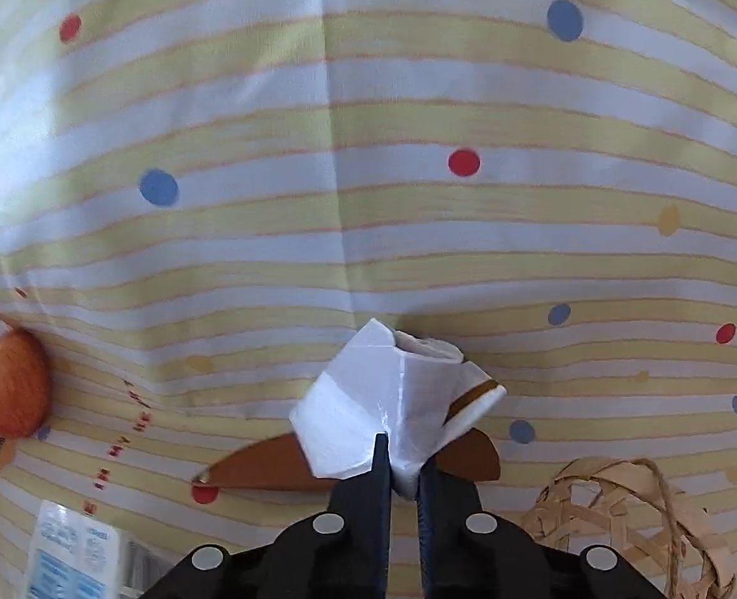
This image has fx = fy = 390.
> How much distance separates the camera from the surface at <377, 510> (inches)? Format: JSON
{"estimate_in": 3.0}
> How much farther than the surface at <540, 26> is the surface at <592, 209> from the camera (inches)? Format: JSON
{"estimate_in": 1.4}
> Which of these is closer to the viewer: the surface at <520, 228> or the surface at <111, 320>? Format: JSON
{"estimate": "surface at <520, 228>"}
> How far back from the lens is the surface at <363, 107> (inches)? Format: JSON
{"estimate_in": 4.0}
